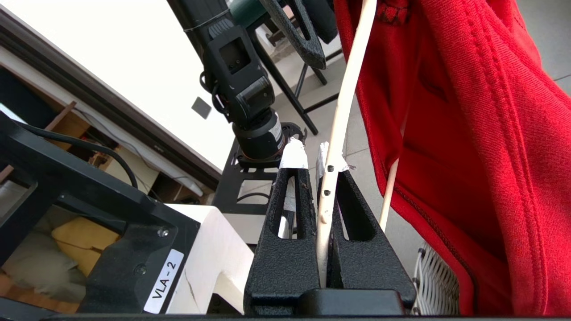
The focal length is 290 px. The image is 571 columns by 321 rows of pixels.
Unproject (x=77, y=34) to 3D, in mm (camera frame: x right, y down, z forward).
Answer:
(-767, -467, 1054)

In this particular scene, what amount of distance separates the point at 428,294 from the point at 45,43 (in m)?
1.34

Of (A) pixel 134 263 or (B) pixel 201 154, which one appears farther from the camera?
(B) pixel 201 154

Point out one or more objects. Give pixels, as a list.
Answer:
- hanger (343, 111)

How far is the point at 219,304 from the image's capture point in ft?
1.02

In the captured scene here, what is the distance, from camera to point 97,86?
1122mm

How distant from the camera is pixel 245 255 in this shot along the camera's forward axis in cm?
30.6

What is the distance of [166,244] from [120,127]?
1242 millimetres

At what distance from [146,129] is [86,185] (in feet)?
3.95

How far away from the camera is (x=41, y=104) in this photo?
3.754ft

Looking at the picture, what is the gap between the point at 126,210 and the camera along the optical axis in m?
0.20

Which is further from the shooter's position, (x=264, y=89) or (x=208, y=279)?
(x=264, y=89)

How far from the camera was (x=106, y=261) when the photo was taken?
0.20 metres

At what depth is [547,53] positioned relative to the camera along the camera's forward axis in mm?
821

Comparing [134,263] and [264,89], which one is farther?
[264,89]

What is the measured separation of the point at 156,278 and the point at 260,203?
1.052ft

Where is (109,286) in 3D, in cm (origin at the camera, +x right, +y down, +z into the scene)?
(-11.5, 8.1, 18.6)

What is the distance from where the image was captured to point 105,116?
1.20 meters
